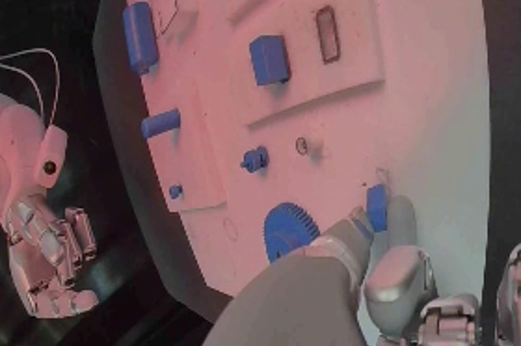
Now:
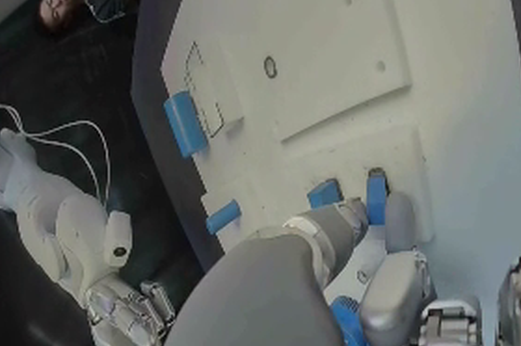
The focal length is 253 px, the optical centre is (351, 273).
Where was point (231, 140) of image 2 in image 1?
[183, 42]
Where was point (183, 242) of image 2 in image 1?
[128, 217]
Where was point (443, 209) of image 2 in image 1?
[393, 47]
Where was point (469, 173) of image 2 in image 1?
[421, 3]
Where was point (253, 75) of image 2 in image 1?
out of view
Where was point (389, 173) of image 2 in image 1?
[337, 11]
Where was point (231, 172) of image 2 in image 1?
[177, 81]
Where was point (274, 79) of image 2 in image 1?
out of view
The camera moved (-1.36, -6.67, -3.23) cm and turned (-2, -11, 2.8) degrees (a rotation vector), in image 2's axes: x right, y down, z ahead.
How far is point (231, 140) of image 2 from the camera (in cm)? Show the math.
Match in image 1: (183, 42)
Lens distortion: too large to triangulate
Estimated depth ≈ 22.2 cm
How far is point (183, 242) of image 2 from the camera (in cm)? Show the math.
Match in image 1: (128, 217)
Lens distortion: too large to triangulate
Estimated depth ≈ 103.6 cm
